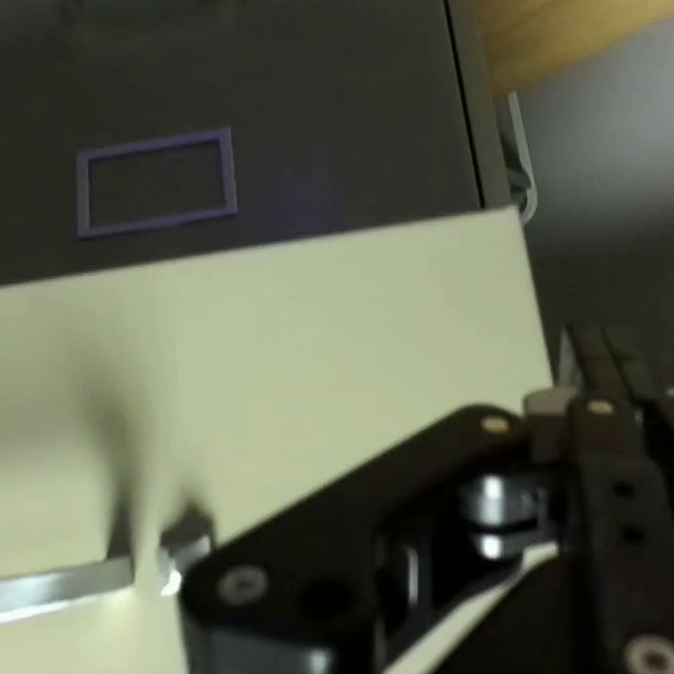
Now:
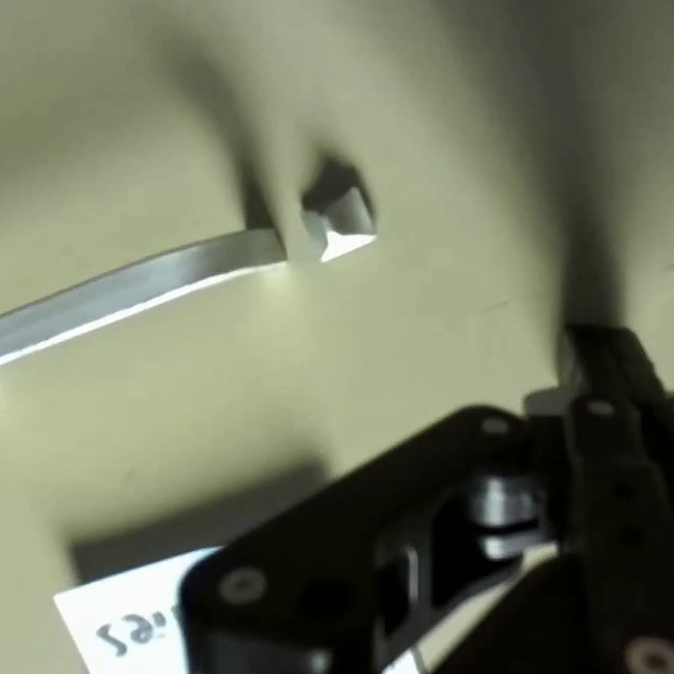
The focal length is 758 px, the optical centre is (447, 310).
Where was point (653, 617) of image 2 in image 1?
on the gripper
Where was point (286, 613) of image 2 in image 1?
on the gripper
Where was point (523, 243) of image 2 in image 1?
hidden
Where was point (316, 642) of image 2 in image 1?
on the gripper
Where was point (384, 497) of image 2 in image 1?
on the gripper
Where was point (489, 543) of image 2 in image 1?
moved
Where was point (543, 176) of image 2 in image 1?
hidden
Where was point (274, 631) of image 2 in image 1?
on the gripper
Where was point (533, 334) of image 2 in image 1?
out of view
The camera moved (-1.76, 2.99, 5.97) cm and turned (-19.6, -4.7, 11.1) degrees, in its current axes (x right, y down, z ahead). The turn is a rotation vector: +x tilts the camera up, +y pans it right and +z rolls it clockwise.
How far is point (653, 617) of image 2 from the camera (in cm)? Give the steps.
In image 1: it moves with the camera, so can't triangulate
Estimated depth ~ 7.3 cm
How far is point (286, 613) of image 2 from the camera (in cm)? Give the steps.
In image 1: it moves with the camera, so can't triangulate
Estimated depth ~ 8.3 cm
